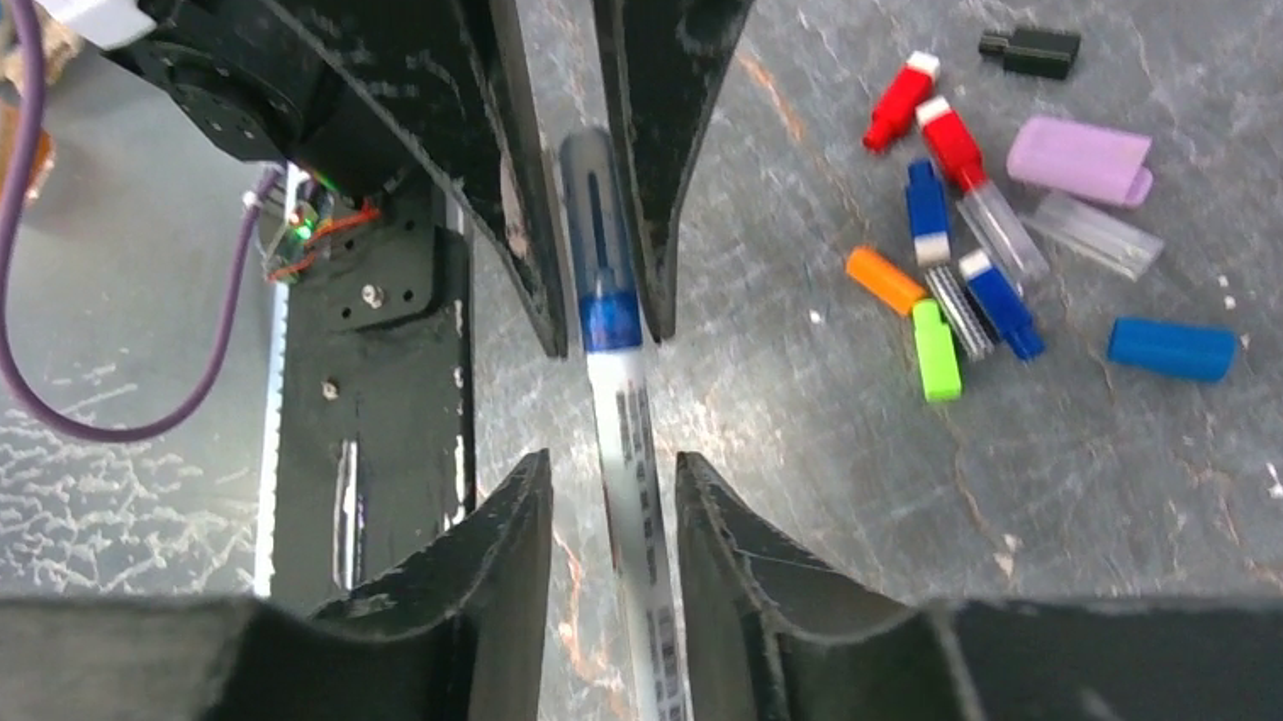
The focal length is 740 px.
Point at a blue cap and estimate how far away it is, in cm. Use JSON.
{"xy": [1188, 352], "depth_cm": 22.5}
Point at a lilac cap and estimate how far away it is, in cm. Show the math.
Pixel: (1073, 156)
Endpoints: (1074, 195), (1089, 126)
Span in the image = sqrt((1089 - 1074)^2 + (195 - 126)^2) = 71 px
Actual span: about 2.4 cm
Depth = focal length * actual span / span in the image = 740 * 2.4 / 71 = 25.0 cm
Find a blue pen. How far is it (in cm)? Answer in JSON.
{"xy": [588, 173], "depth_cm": 13.6}
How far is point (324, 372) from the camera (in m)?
0.384
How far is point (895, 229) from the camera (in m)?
0.285
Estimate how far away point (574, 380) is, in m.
0.327
